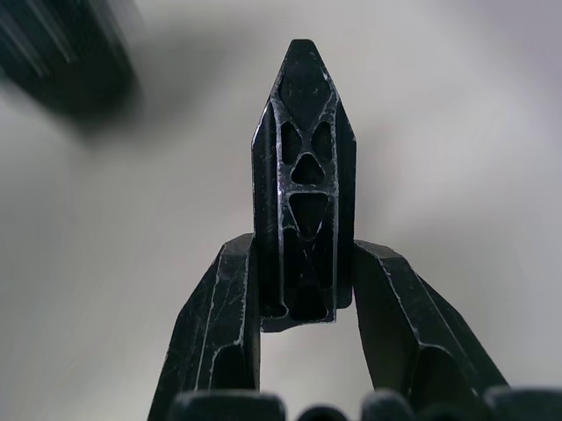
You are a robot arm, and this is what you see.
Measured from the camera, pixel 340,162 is 3.3 inches away.
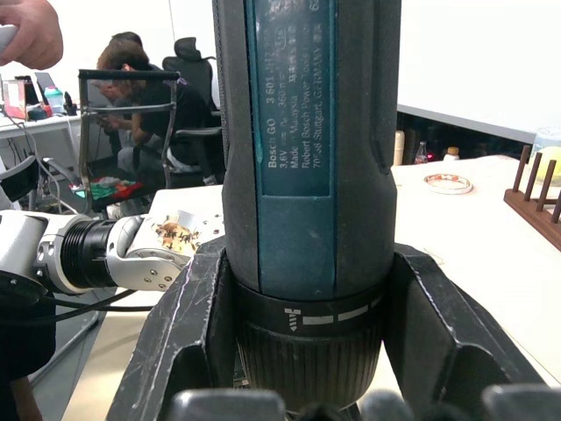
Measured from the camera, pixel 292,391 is 3.1 inches away.
